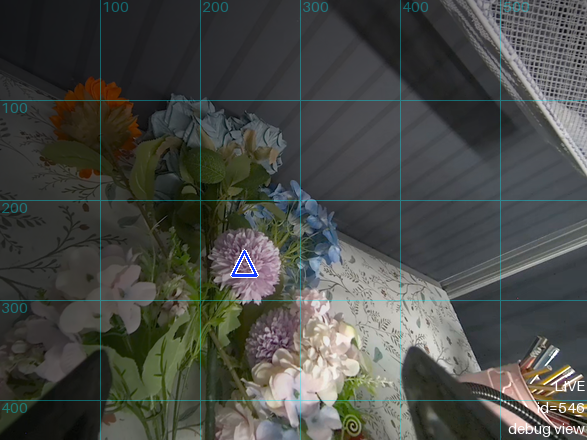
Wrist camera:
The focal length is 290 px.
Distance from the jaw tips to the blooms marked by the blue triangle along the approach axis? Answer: To be level with the blooms marked by the blue triangle, the gripper must still advance 13.5 centimetres.
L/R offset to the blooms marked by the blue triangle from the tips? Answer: The side-to-side move that centers the gripper on the blooms marked by the blue triangle is 0.6 centimetres to the left.
